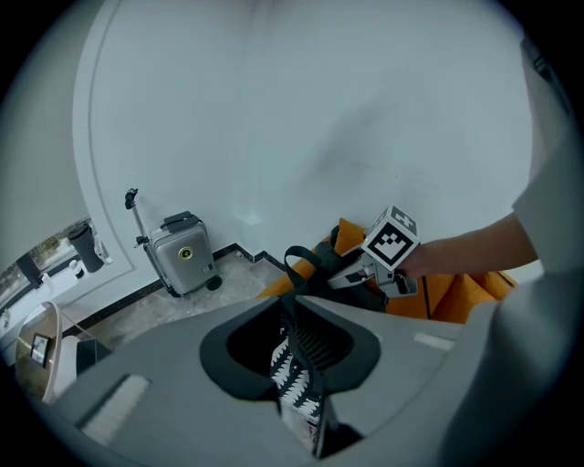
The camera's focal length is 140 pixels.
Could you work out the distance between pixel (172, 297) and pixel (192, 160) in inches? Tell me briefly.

Taking depth into account, pixel (172, 297) and pixel (192, 160) are 41.0in apart.

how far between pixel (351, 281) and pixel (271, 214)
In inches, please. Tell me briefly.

The vector from pixel (351, 281) to pixel (271, 214) has a length of 36.0in.

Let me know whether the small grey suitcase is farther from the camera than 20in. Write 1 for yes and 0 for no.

1

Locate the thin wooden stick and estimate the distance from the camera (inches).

This image doesn't seem to have a thin wooden stick in it.

